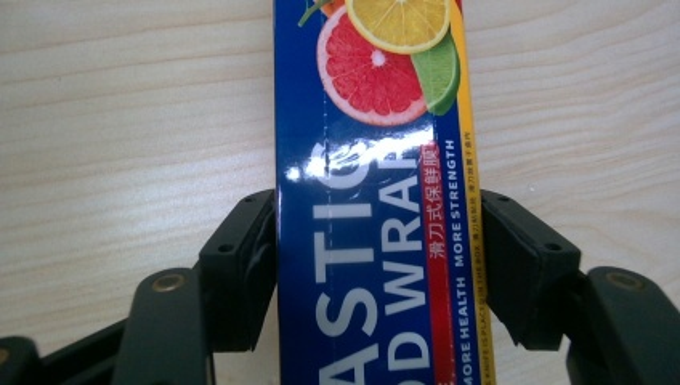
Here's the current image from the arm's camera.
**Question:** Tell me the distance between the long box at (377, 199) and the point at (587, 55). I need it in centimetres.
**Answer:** Roughly 14.4 centimetres in a straight line.

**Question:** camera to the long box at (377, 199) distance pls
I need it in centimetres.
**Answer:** 8.6 centimetres, roughly.

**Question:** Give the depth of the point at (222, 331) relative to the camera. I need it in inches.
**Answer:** It's 2.8 inches away.

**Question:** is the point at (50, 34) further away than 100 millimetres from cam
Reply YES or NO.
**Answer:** YES.

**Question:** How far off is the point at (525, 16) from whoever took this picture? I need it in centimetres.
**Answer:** Roughly 15.7 centimetres from the viewpoint.

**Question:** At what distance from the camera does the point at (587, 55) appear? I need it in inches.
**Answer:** Approximately 6.3 inches.

